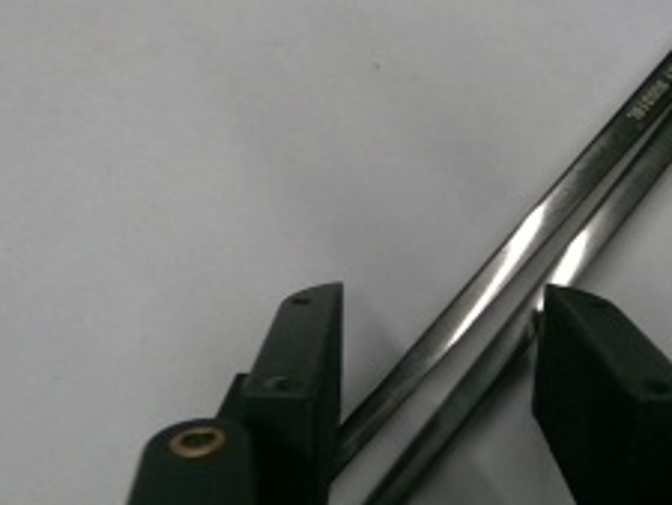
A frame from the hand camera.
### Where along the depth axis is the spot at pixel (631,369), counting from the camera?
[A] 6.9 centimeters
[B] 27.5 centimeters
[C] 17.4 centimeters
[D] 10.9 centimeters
A

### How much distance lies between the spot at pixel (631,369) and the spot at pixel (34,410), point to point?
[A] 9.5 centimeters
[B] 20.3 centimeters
A

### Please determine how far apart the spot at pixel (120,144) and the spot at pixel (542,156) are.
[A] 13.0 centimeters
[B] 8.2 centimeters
B

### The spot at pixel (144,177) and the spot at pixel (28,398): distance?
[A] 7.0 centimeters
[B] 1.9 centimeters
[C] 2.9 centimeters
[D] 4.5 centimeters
D

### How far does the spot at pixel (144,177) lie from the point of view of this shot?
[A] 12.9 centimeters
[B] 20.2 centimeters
A

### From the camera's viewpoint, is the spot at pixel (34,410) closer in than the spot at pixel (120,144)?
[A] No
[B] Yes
B

